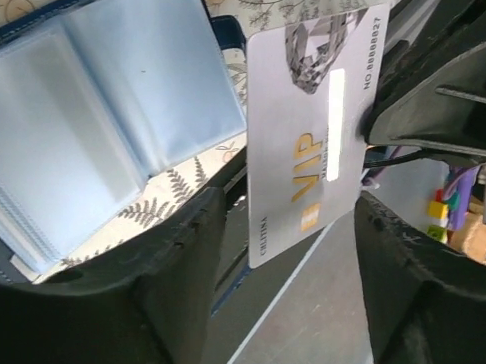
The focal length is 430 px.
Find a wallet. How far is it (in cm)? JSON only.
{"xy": [27, 128], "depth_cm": 17.5}
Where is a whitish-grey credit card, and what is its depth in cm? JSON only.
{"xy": [316, 58], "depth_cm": 12.2}
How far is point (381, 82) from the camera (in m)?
0.16
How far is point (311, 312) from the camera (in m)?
0.46
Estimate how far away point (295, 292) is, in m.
0.42
